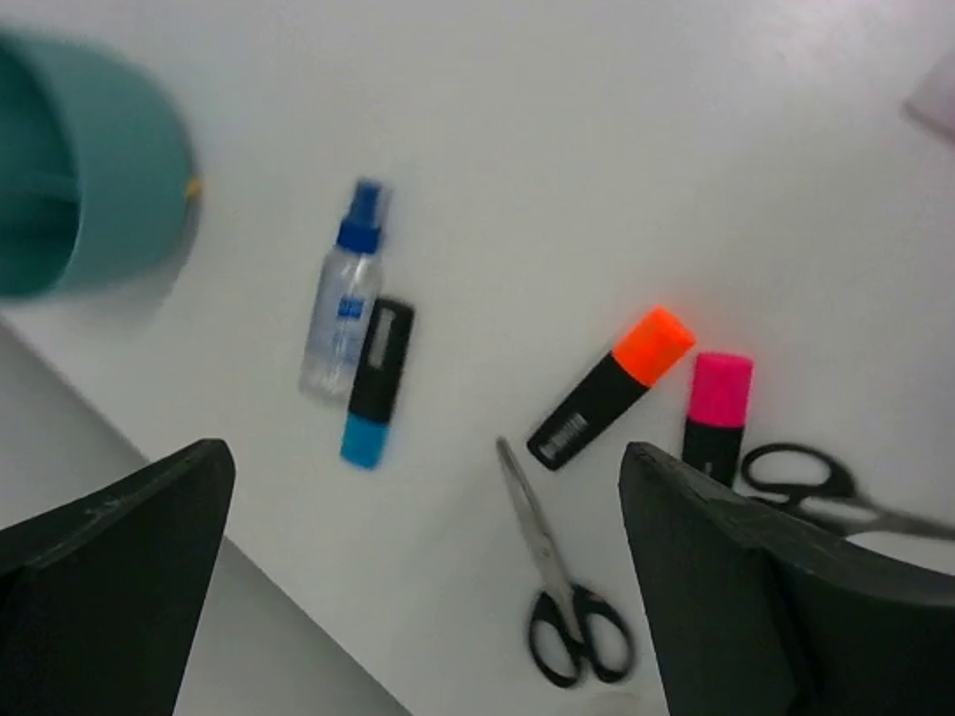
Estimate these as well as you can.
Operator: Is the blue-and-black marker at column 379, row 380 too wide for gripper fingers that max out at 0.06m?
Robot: No.
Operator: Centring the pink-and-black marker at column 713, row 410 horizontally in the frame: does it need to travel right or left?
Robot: Left.
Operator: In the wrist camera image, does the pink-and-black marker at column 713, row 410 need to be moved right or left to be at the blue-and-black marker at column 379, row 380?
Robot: Left.
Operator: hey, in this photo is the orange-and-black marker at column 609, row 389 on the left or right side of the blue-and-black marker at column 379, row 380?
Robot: Right.
